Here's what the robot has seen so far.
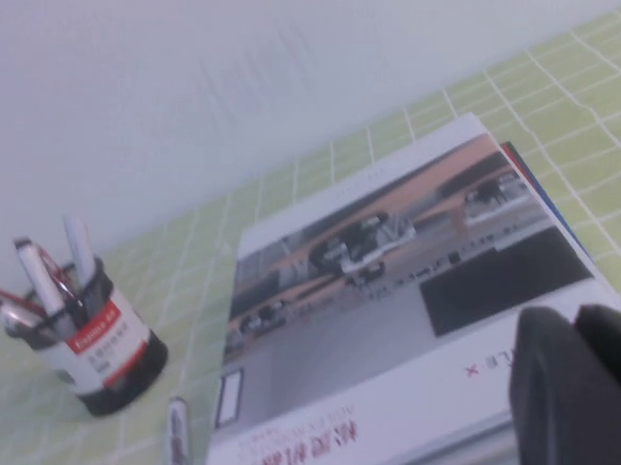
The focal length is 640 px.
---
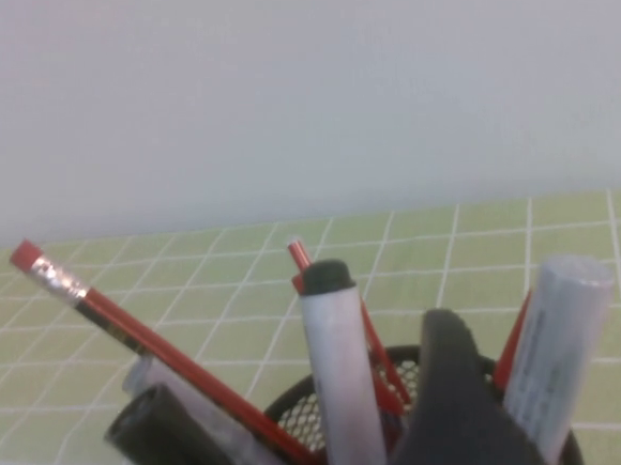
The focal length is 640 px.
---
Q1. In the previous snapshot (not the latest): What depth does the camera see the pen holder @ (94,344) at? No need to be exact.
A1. Around 514 millimeters.

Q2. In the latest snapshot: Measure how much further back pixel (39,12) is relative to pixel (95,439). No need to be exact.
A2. Around 135 millimeters deeper.

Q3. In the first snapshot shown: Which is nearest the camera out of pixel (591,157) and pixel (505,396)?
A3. That would be pixel (505,396).

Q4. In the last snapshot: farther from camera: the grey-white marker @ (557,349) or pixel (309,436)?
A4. Pixel (309,436) is more distant.

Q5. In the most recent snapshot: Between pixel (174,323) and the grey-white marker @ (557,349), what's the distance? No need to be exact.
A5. Straight line: 334 millimeters.

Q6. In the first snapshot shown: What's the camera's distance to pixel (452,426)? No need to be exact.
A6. That's 272 millimeters.

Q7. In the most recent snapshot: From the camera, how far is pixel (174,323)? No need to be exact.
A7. Around 440 millimeters.

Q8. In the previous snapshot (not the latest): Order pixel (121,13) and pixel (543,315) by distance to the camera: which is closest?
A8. Looks like pixel (543,315).

